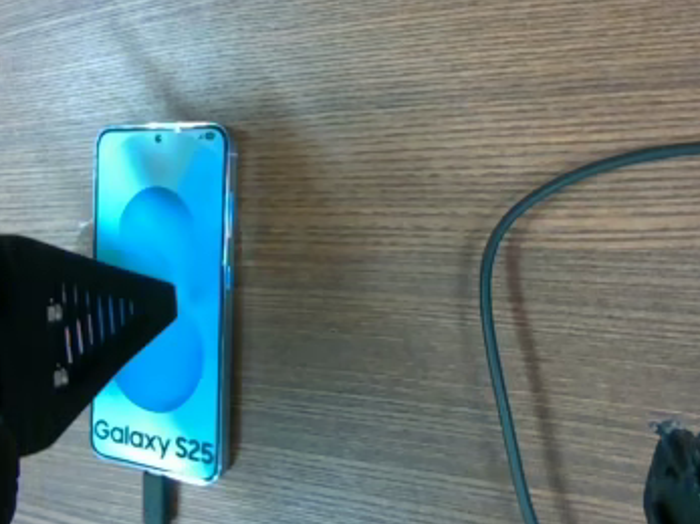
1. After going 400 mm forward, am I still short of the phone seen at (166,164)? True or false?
False.
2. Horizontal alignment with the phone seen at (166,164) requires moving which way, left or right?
Measured against the claw, the phone seen at (166,164) lies left.
